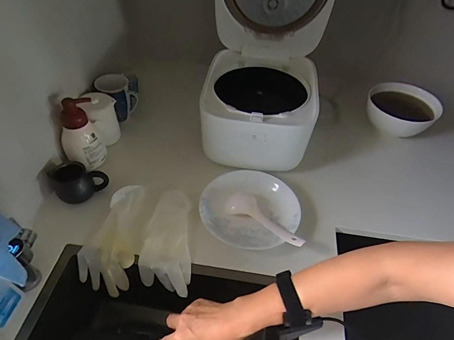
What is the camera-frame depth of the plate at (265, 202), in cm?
62.4
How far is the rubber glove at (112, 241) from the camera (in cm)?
62.1
